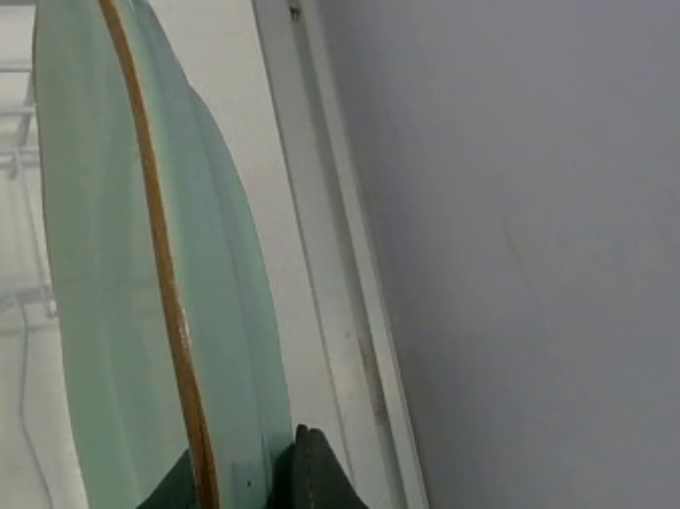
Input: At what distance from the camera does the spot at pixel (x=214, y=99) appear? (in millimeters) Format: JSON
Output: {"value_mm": 419}
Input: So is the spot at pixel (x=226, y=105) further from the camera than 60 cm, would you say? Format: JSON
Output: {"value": false}
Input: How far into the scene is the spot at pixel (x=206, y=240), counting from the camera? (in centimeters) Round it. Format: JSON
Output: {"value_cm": 12}
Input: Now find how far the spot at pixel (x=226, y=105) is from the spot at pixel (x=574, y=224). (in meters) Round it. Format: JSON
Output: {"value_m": 0.19}
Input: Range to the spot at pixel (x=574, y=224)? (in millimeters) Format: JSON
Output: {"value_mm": 333}
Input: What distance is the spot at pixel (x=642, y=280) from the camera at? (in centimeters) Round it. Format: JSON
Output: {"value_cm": 31}
